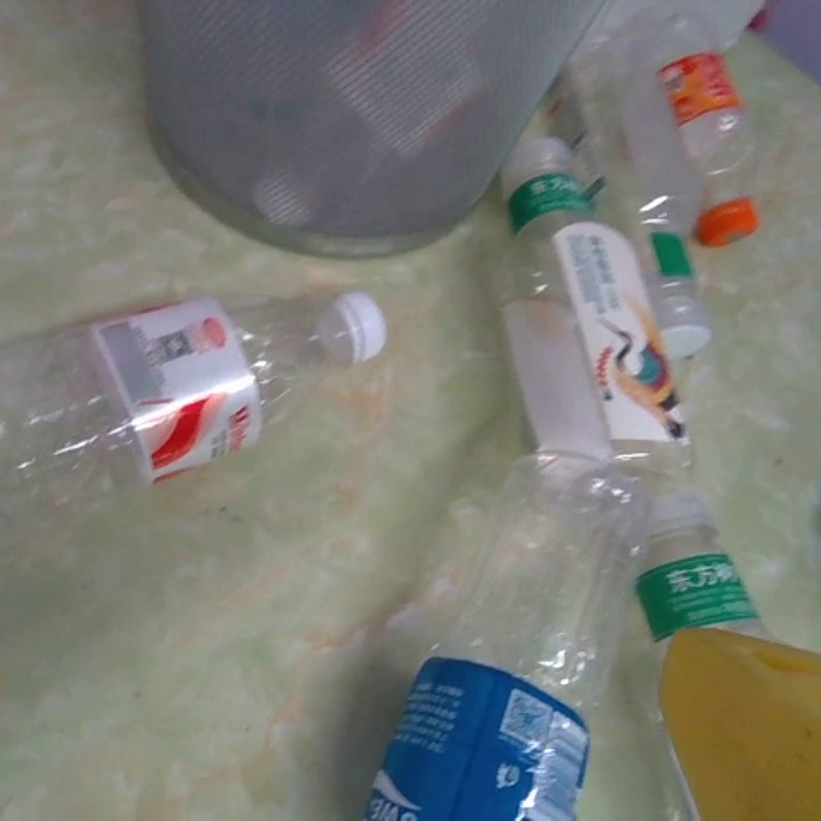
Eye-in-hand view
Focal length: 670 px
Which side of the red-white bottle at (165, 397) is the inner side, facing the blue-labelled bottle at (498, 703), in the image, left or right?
Right.
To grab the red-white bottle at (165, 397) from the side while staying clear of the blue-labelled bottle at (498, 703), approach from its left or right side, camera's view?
Left.
